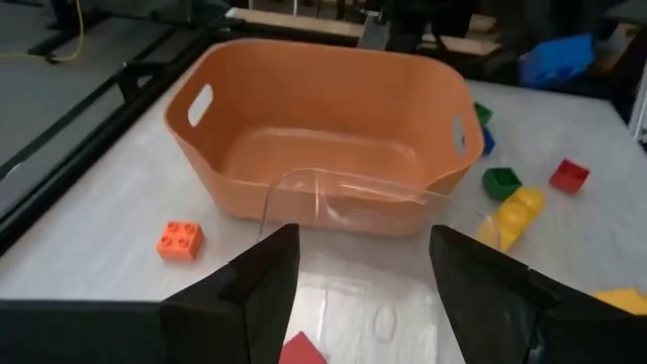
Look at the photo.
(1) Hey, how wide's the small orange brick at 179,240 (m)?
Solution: 0.040 m
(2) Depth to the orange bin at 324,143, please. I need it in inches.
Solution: 17.3 in
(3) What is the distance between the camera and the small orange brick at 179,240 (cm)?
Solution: 30.9 cm
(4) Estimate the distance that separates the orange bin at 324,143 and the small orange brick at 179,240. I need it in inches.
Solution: 8.5 in
